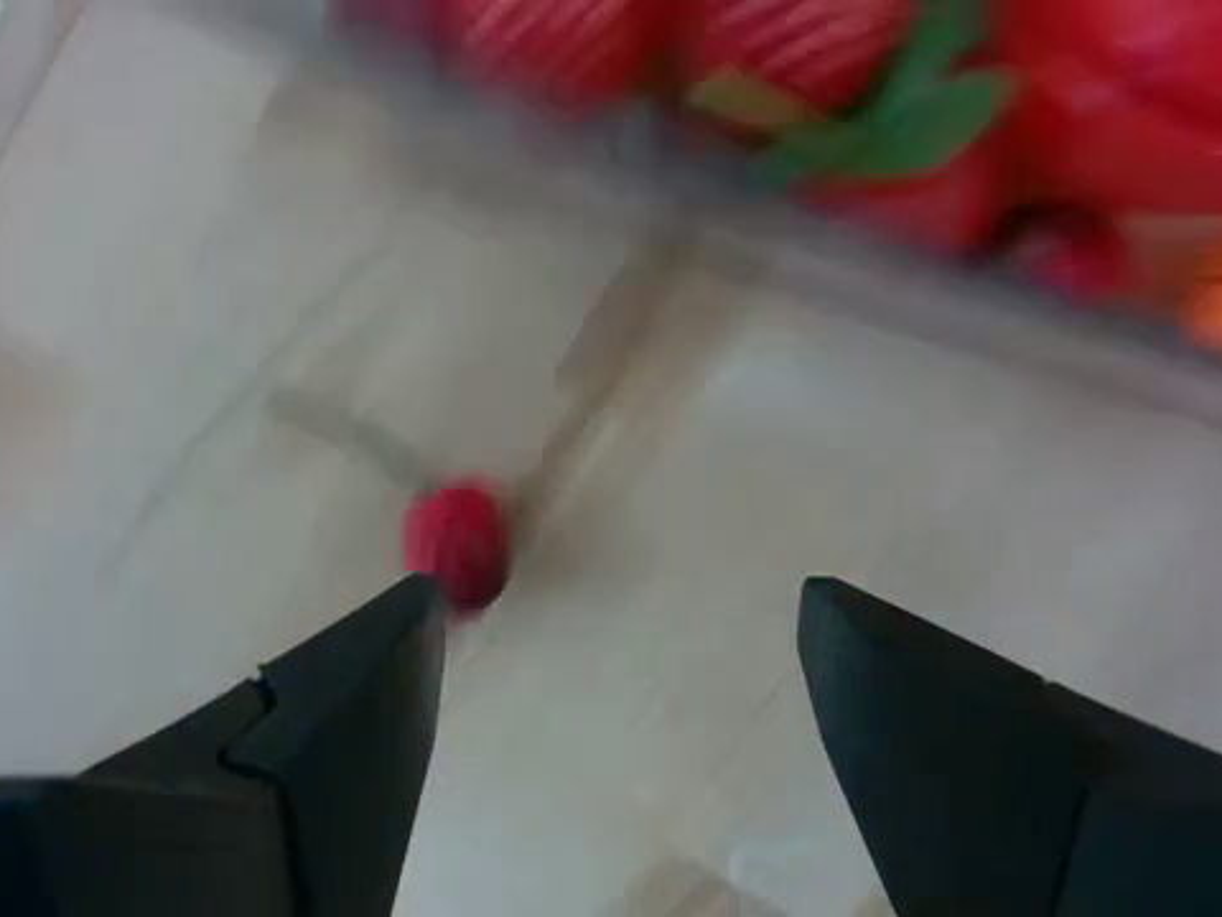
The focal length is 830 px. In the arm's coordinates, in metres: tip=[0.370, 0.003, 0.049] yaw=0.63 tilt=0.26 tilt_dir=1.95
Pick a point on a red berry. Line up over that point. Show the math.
Red berry: at (454, 533)
Spot straight below the gripper: (590, 548)
Gap right in the picture ~ -0.024 m
Gap up in the picture ~ 0.005 m
Picture right, in the arm's axes = (cos(yaw), sin(yaw)) = (cos(0.63), sin(0.63)) = (0.808, 0.589)
Picture up, in the arm's axes = (-sin(yaw), cos(yaw)) = (-0.589, 0.808)
Move = gap right * picture right + gap up * picture up = -0.024 * (0.808, 0.589) + 0.005 * (-0.589, 0.808) = (-0.022, -0.010) m
New position = tip + move = (0.370, 0.003) + (-0.022, -0.010) = (0.348, -0.007) m
Length of the move = sqrt((-0.022)**2 + (-0.010)**2) = 0.024 m
Lined up to begin with (within 0.02 m)? 0.024 >= 0.02, so no
